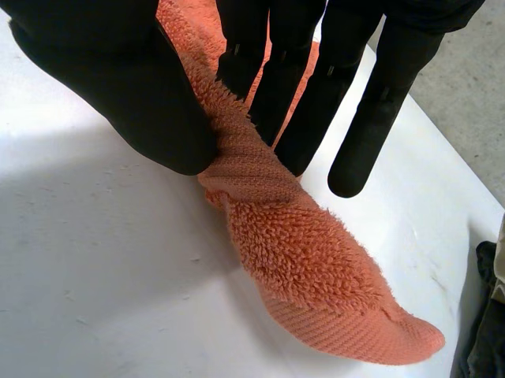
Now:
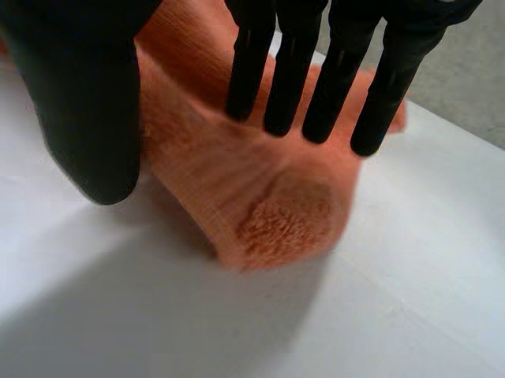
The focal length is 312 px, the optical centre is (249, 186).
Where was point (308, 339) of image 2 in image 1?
[68, 246]
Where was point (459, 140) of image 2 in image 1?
[437, 153]
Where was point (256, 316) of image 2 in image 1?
[21, 204]
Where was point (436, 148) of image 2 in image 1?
[401, 148]
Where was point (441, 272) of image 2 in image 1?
hidden
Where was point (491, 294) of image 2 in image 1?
hidden
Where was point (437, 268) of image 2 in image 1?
hidden
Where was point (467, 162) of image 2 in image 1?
[426, 173]
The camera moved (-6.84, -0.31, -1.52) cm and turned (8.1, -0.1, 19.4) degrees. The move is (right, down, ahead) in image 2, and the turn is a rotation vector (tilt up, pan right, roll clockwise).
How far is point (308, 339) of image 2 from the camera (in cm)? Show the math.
Same point in image 1: (68, 246)
Lens distortion: small
With the camera's turn undone = (68, 246) rotated by (-8.1, 0.1, -19.4) degrees = (99, 353)
Disparity in x = 99 - 308 = -209 px
Pixels from centre = 99 - 249 = -150 px
Depth = (focal length * move right - pixels from centre * move ahead) / disparity = (312 * (-6.84) - (-150) * (-1.52)) / (-209) = (-2134.08 - 228) / (-209) = -2362.08 / (-209) = 11.3 cm
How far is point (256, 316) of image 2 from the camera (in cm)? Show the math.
Same point in image 1: (21, 204)
Lens distortion: small
With the camera's turn undone = (21, 204) rotated by (-8.1, 0.1, -19.4) degrees = (41, 326)
Disparity in x = 41 - 256 = -215 px
Pixels from centre = 41 - 249 = -208 px
Depth = (focal length * move right - pixels from centre * move ahead) / disparity = (312 * (-6.84) - (-208) * (-1.52)) / (-215) = (-2134.08 - 316.16) / (-215) = -2450.24 / (-215) = 11.4 cm
